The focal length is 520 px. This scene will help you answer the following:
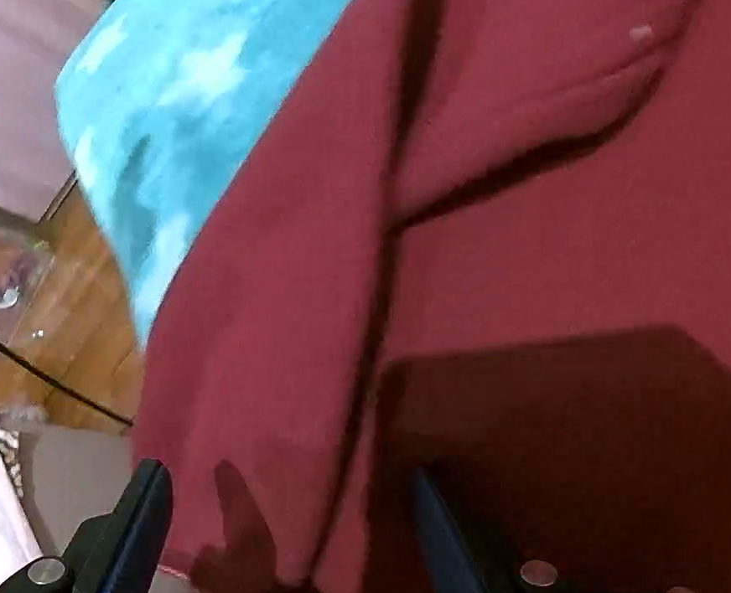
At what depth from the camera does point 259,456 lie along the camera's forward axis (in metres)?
0.115

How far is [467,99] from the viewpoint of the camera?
10.7 cm

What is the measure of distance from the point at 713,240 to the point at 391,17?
0.276 ft

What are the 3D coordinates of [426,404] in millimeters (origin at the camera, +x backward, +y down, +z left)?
(-110, 23, -14)

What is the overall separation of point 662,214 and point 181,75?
0.648 feet

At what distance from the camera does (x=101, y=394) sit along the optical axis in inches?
52.61

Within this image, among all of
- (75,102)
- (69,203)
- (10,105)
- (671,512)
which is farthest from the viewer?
(69,203)

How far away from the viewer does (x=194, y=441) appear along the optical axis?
0.417 feet

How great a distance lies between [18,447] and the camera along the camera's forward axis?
825 millimetres

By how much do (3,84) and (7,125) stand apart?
16.2cm

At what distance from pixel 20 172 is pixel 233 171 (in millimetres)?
1854

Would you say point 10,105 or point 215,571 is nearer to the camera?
point 215,571

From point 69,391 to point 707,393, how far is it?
5.300 ft

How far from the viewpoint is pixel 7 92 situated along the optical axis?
1.292 meters

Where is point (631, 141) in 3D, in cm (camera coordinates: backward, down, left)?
(-10.5, -3.7, -6.3)

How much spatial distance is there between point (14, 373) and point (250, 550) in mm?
1943

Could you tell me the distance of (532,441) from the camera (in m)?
0.100

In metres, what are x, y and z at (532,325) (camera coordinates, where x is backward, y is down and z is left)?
(-0.106, 0.006, -0.036)

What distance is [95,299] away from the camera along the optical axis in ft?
4.841

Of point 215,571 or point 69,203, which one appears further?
point 69,203

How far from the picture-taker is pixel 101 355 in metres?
1.389

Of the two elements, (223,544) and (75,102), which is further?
(75,102)

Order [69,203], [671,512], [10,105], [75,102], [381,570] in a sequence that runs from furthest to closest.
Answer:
[69,203] > [10,105] > [75,102] > [381,570] > [671,512]
